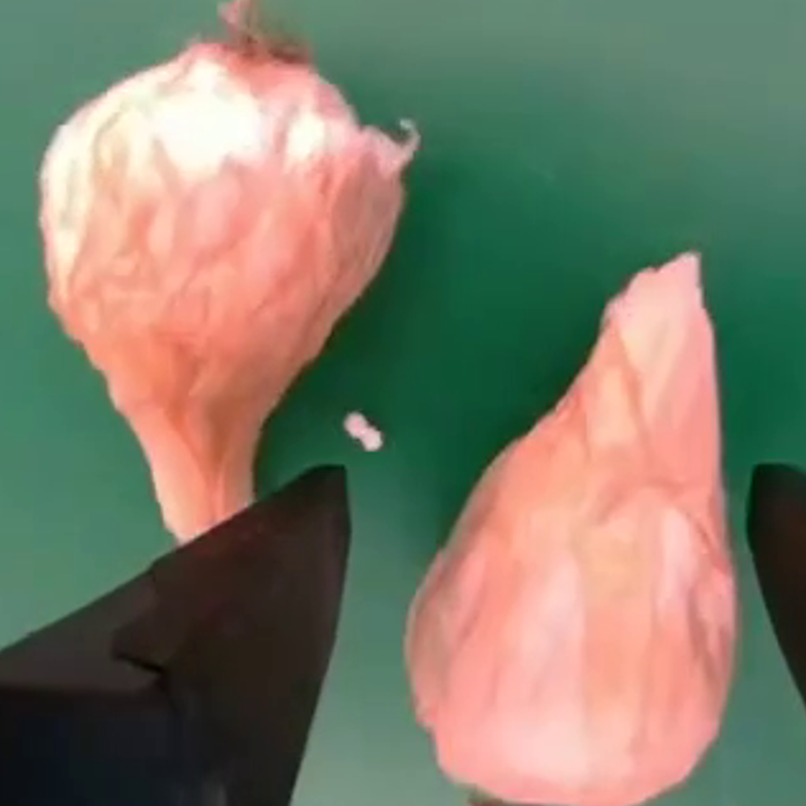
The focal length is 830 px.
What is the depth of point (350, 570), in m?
0.129
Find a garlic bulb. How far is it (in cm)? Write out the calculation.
Location: (218, 179)
Endpoints: (115, 86), (312, 359)
Span in the image = √((312 − 115)² + (359 − 86)²) = 337 px
Real span ≈ 3.5 cm
Distance from the camera = focal length × real span / span in the image = 830 × 3.5 / 337 = 8.6 cm
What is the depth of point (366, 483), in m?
0.125
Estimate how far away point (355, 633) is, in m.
0.131
